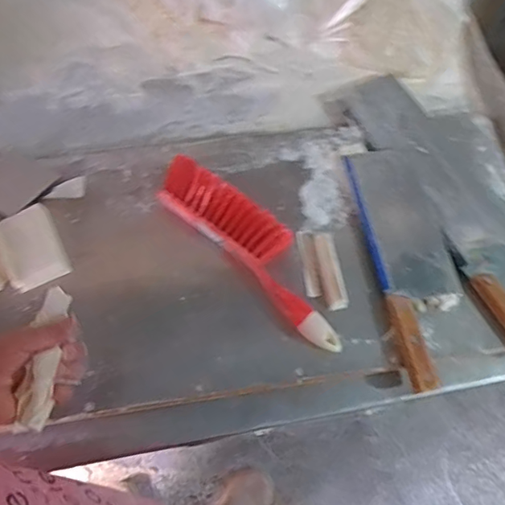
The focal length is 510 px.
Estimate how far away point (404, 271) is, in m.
0.64
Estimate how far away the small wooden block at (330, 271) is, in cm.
62.7
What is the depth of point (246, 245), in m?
0.61
